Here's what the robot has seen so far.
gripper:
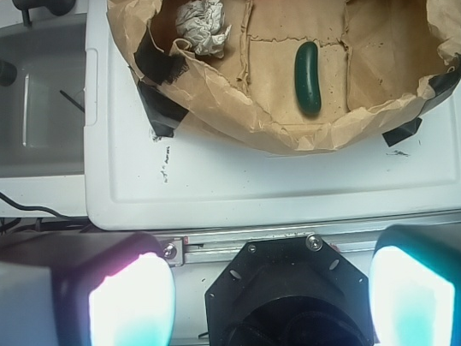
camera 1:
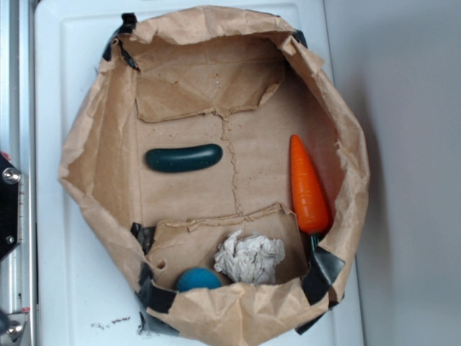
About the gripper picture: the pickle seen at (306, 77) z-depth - 26.9 cm
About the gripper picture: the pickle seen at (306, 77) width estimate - 2.4 cm
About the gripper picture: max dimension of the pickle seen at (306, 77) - 7.2 cm
